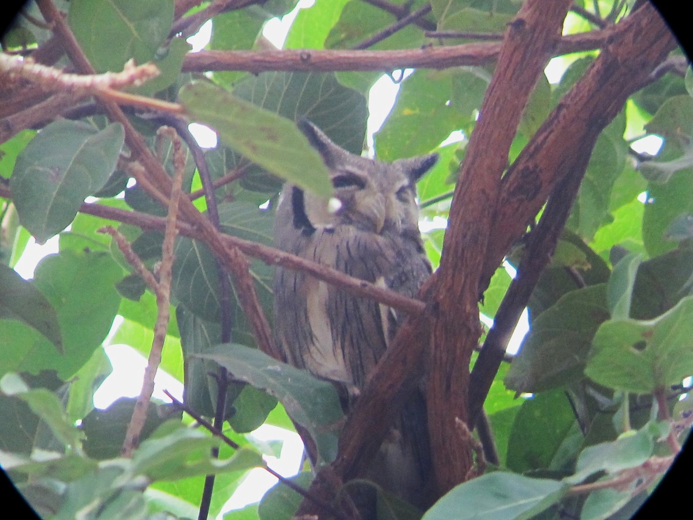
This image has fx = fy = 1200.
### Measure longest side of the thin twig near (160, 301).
7.5 inches

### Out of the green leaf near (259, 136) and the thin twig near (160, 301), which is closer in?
The green leaf

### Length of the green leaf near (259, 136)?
3.5 inches

